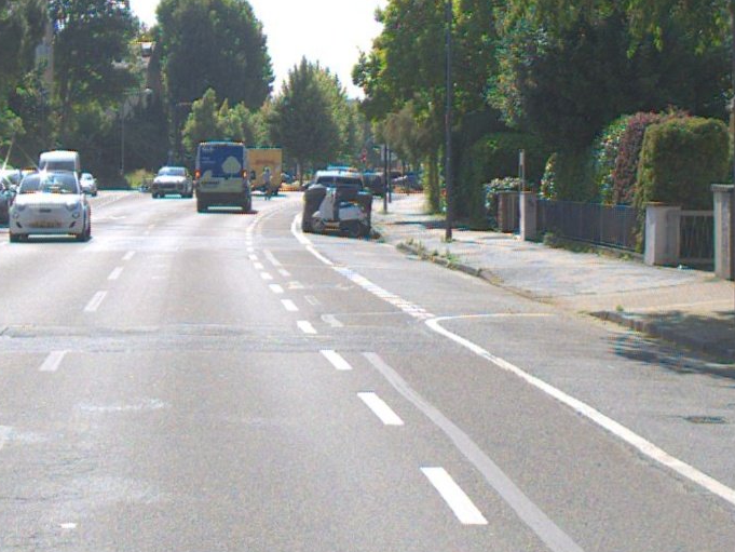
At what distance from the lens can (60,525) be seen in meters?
7.26

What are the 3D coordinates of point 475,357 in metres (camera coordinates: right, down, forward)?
(0.89, 0.64, 14.74)

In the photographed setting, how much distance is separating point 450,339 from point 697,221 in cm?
1364

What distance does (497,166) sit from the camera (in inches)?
1904

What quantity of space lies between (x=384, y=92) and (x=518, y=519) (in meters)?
49.8

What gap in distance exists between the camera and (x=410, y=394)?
1198 centimetres

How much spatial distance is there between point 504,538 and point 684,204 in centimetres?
2277

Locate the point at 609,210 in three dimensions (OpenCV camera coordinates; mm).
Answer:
(4436, -1171, 32700)

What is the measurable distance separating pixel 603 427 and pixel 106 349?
5.40 meters

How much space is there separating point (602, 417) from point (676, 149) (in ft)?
59.8

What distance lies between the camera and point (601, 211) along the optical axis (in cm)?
3327

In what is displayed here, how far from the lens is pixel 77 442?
9.53 m

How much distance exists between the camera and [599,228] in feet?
109

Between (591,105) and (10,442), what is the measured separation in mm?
28725

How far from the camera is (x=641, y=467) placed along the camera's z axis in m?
9.34

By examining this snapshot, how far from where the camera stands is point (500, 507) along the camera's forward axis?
318 inches

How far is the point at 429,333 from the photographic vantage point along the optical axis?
16.8 meters

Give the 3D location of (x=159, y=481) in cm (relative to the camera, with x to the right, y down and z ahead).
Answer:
(-99, 92, 827)
